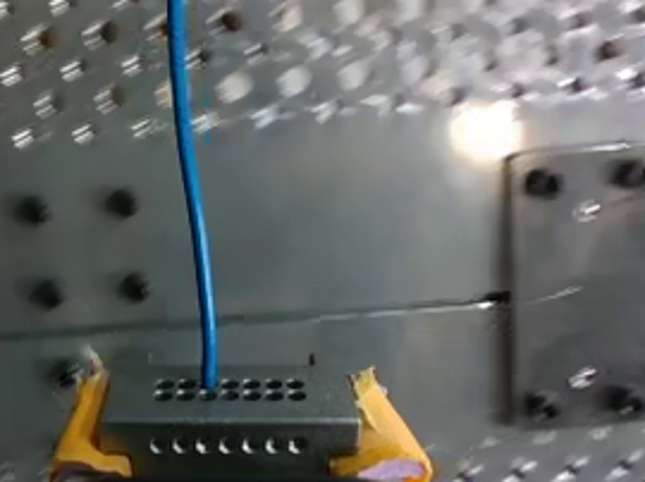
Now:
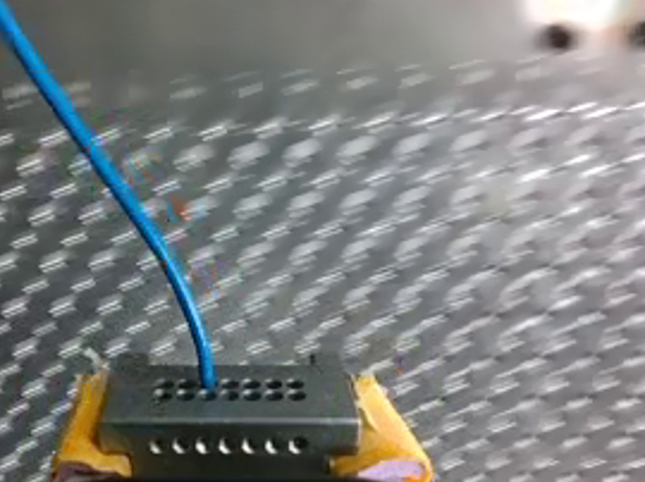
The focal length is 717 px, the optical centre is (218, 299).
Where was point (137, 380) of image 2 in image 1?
on the gripper
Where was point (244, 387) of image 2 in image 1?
on the gripper
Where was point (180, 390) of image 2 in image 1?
on the gripper
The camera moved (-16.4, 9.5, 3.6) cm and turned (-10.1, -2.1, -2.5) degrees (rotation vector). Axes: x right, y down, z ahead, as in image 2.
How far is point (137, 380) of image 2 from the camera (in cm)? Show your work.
Same point in image 1: it moves with the camera, so can't triangulate
Depth ≈ 13.2 cm
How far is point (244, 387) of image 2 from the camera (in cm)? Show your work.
Same point in image 1: it moves with the camera, so can't triangulate
Depth ≈ 13.1 cm
